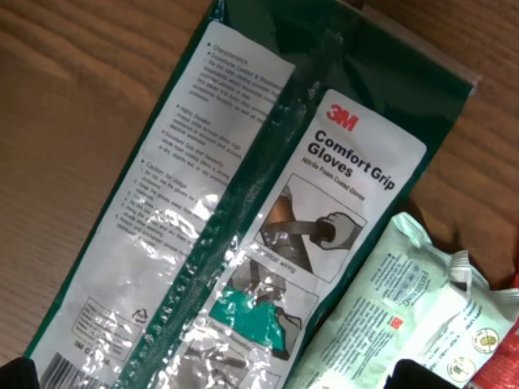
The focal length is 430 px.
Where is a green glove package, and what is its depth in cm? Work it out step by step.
Position in the image: (306, 113)
Edge pixels: (117, 183), (325, 313)
Span in the image = sqrt((325 - 117)^2 + (313 - 183)^2) = 245 px
Actual span: about 12.9 cm
Depth = focal length * actual span / span in the image = 430 * 12.9 / 245 = 22.6 cm
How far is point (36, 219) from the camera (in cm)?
24.0
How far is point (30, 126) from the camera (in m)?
0.23
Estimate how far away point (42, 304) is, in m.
0.25
